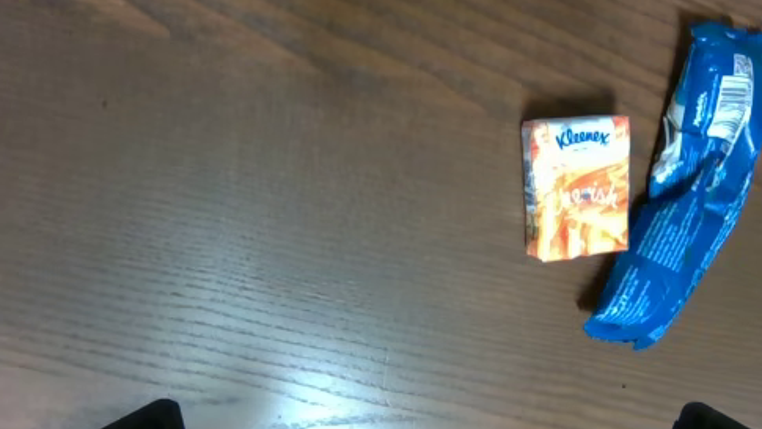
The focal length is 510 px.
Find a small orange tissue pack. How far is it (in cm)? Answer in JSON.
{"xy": [575, 148], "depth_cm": 26.1}
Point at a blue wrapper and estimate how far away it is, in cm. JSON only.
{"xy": [720, 107], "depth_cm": 27.2}
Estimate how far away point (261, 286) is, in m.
0.27
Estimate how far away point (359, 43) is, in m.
0.26
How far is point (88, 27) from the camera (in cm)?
23.1
